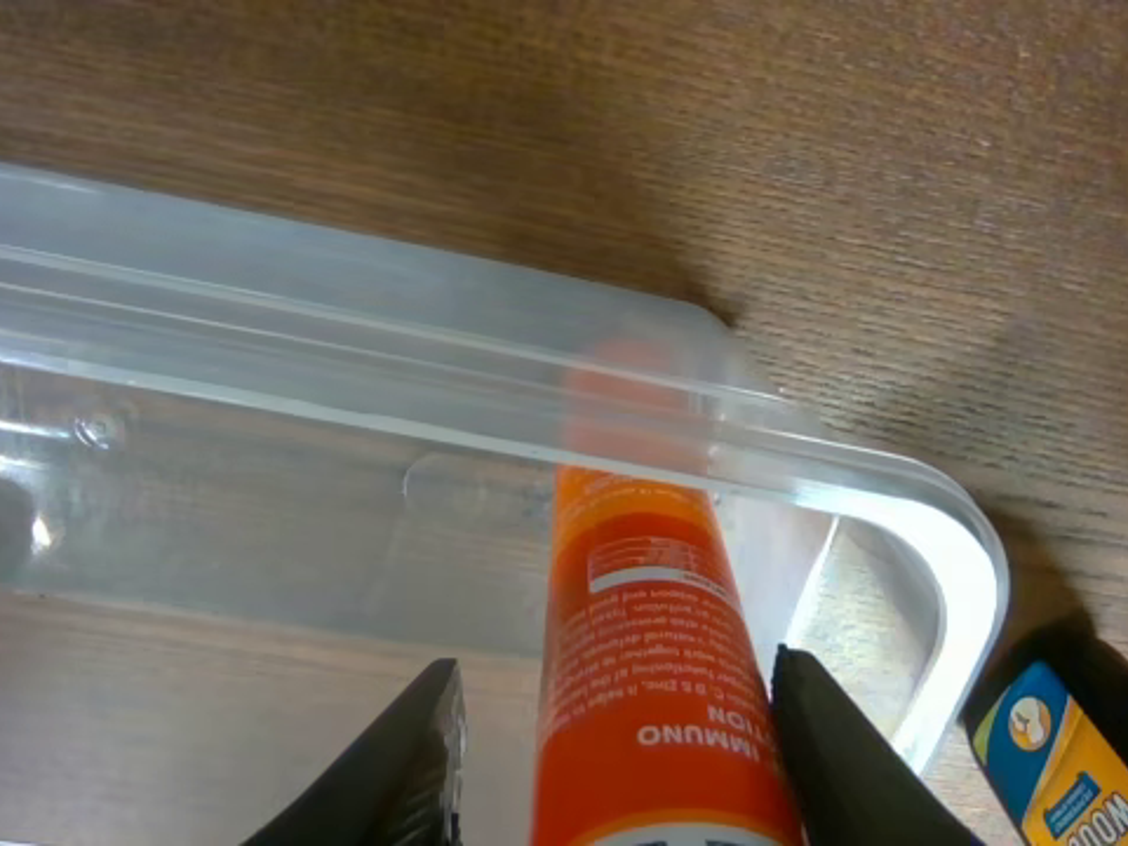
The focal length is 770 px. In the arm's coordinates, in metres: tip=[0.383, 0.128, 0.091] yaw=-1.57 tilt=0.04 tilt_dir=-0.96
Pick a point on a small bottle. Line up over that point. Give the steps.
Small bottle: pixel (1103, 774)
Where the gripper would land: (575, 403)
Gap right in the image ≈ 0.126 m
Gap up in the image ≈ -0.078 m
Image right, in the arm's axes = (cos(yaw), sin(yaw)) = (cos(-1.57), sin(-1.57)) = (0.001, -1.000)
Image up, in the arm's axes = (-sin(yaw), cos(yaw)) = (1.000, 0.001)
Move = gap right * image right + gap up * image up = 0.126 * (0.001, -1.000) + (-0.078) * (1.000, 0.001) = (-0.078, -0.126) m
Goal = tip + move = (0.383, 0.128) + (-0.078, -0.126) = (0.305, 0.002) m
Distance to move = sqrt((-0.078)^2 + (-0.126)^2) = 0.148 m
Lined up before the move (within 0.02 m)? 0.148 >= 0.02, so no
